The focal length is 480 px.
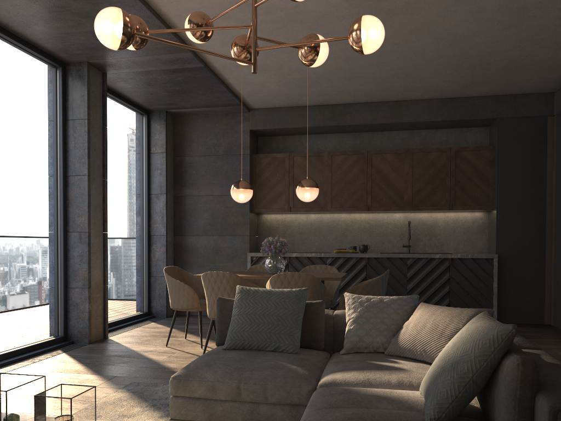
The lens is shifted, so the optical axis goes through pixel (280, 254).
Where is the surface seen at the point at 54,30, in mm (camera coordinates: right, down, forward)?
(-2045, -2030, 4379)

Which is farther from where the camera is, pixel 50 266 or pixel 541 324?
pixel 541 324

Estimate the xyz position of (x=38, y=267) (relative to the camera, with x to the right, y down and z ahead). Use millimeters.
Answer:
(-2423, 129, 4835)

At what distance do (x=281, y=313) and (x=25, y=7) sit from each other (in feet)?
10.7

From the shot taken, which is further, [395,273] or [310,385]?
[395,273]

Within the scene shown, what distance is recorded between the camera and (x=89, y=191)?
5175 millimetres

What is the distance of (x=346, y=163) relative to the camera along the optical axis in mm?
6951

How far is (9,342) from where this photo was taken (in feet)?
14.6

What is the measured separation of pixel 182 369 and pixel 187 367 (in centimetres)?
3

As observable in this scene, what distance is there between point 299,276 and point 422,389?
2058mm

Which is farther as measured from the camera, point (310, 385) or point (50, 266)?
point (50, 266)

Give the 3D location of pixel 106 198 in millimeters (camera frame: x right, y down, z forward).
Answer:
(-1977, -644, 5499)

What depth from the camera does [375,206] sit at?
22.6 feet

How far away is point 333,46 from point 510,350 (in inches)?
153

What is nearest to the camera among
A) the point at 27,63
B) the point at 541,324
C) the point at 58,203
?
the point at 27,63

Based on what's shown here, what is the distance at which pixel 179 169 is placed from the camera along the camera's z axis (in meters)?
7.32

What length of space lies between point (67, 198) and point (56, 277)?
85cm

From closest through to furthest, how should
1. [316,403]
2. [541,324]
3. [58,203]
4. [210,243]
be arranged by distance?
[316,403] → [58,203] → [541,324] → [210,243]

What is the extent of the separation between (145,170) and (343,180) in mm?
2863

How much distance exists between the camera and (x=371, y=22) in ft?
8.10

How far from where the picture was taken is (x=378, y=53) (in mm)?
5010

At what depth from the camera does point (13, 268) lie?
451 cm

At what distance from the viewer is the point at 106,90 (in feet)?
18.0
